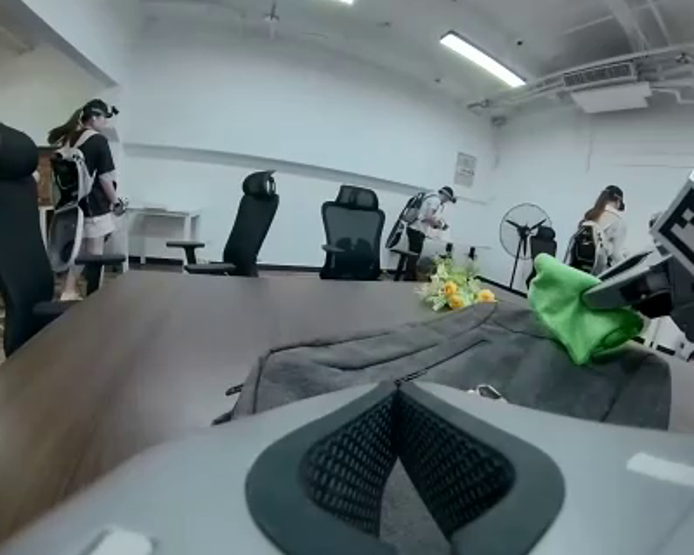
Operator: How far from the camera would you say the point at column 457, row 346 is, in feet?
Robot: 1.1 ft
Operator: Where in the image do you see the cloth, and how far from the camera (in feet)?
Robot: column 583, row 309, 0.8 ft
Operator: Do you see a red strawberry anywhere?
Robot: no
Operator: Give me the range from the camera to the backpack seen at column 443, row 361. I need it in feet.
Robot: 1.0 ft
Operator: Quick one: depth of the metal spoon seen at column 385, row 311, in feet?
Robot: not in frame
